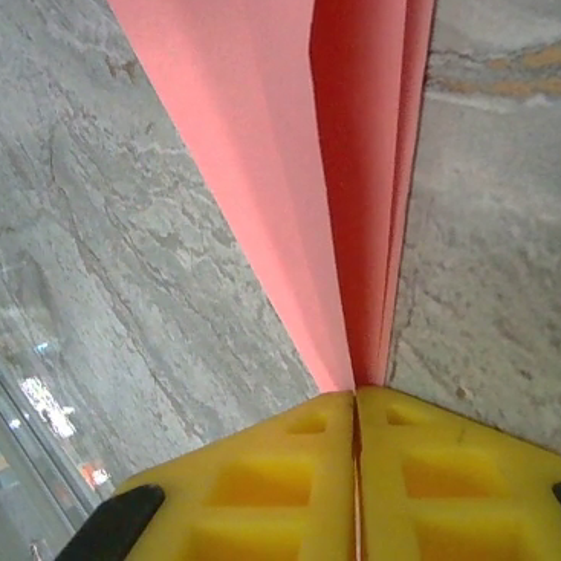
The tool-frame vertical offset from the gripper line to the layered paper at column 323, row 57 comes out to 54 millimeters up.
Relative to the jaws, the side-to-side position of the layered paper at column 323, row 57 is 5 millimeters left.
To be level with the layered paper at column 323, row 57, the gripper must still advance 11 millimeters.
